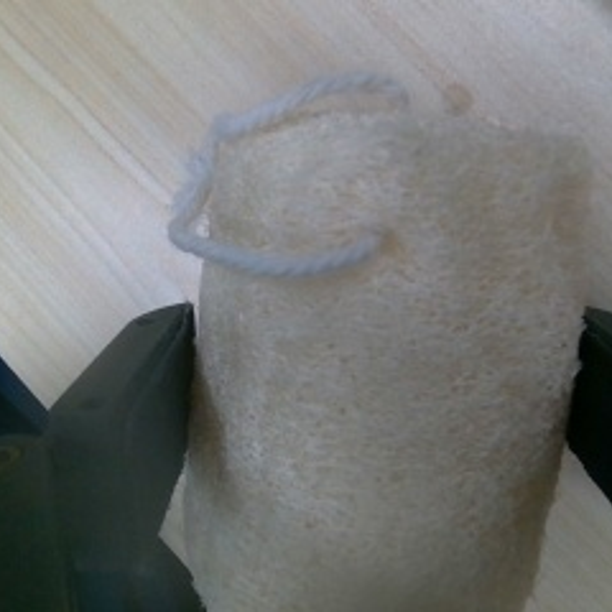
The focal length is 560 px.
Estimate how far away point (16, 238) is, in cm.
16.6
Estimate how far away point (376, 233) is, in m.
0.07
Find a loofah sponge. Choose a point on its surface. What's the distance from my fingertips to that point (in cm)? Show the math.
Where the fingertips would meet: pixel (369, 337), depth ≈ 11.2 cm
Loofah sponge: pixel (386, 383), depth ≈ 7.2 cm
Forward = object depth − fingertip depth = 7.2 − 11.2 = -4.0 cm
Right of the fingertips ≈ -0.1 cm
Down from the fingertips ≈ 0.4 cm
Distance = √(forward² + right² + down²) = √((-4.0)² + (-0.1)² + 0.4²) = 4.0 cm
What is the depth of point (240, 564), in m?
0.08
